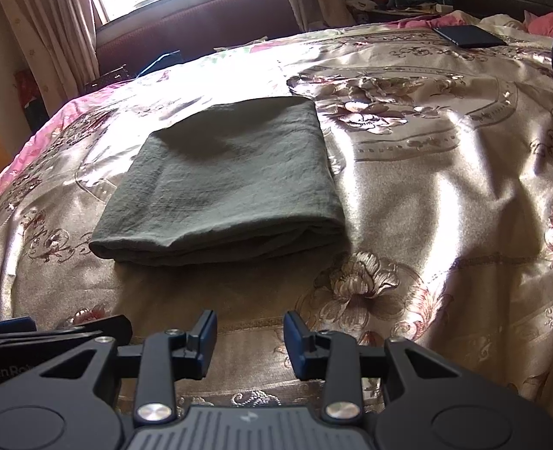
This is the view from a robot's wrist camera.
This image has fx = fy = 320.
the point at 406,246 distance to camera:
8.0 inches
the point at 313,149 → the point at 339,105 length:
7.2 inches
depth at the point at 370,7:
61.9 inches
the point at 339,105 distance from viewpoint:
16.2 inches
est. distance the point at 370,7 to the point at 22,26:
95.6 inches
